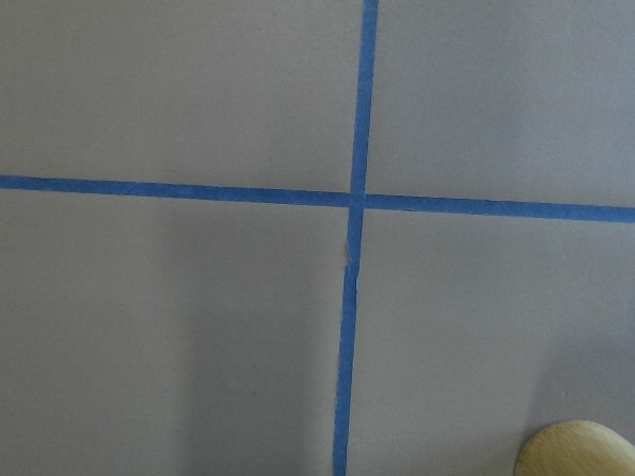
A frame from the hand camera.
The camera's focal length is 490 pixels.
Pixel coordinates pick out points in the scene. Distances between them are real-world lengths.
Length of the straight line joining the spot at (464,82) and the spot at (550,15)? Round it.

3 inches

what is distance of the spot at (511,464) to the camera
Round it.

13 inches

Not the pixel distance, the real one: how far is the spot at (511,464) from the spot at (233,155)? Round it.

11 inches

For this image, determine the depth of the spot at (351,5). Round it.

13 inches

